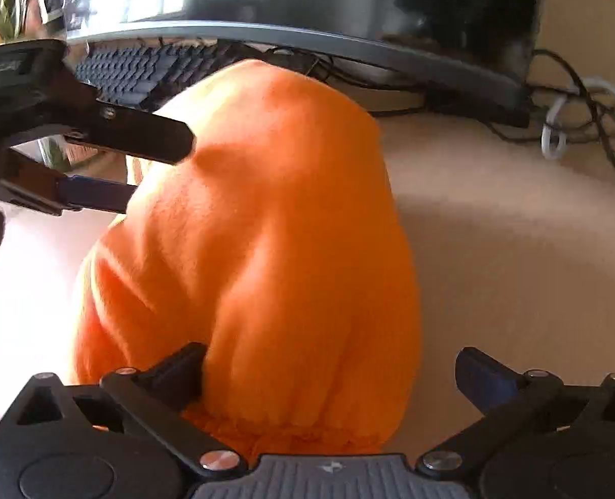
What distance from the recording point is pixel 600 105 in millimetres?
258

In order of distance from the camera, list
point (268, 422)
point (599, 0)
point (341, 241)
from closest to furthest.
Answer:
point (268, 422) < point (341, 241) < point (599, 0)

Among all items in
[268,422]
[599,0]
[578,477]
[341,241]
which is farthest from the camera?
[599,0]

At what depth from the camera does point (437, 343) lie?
0.177 m

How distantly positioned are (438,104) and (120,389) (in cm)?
35.3

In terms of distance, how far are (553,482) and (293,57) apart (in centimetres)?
36.3

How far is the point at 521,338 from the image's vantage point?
173 millimetres

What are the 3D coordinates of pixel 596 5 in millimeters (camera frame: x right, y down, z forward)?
(259, -231, 218)

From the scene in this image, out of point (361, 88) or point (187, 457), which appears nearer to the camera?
point (187, 457)

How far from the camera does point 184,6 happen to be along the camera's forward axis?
12.52 inches

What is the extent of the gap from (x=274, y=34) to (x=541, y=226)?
9.91 inches

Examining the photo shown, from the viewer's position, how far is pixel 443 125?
12.41 inches

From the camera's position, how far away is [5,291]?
22.9cm

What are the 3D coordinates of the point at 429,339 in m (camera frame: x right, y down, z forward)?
(0.061, 0.045, 0.179)

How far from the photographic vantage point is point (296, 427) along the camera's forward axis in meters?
0.111

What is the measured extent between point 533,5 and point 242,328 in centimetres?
21.6

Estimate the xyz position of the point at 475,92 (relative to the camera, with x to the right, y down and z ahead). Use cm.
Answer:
(10.2, -9.8, 20.4)

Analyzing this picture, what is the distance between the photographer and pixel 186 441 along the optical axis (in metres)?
0.062

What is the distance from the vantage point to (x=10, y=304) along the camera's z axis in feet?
0.719

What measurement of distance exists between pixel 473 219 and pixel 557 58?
185 millimetres

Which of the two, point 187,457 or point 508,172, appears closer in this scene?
point 187,457

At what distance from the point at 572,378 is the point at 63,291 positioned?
1.033 feet

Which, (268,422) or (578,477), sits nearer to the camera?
(578,477)
